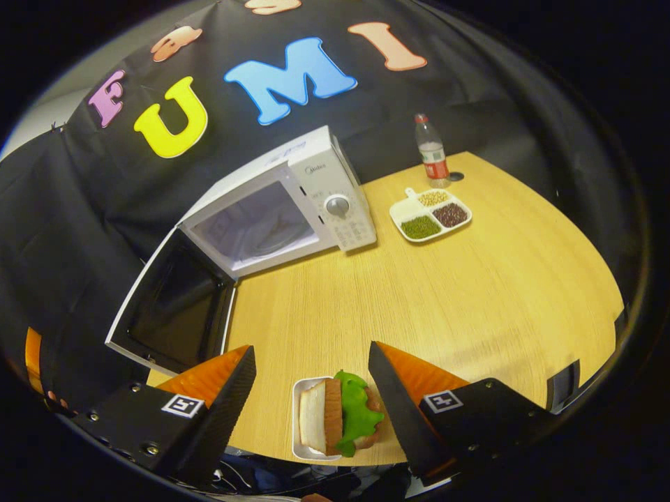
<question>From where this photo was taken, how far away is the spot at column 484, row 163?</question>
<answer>That's 56.2 cm.</answer>
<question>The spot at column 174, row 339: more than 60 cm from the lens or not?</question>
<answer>No.</answer>
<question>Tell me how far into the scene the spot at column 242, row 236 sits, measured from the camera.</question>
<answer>Close to 52.4 cm.</answer>
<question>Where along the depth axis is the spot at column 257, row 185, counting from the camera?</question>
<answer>It's 37.6 cm away.</answer>
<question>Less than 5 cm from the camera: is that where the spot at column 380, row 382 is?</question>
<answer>No.</answer>
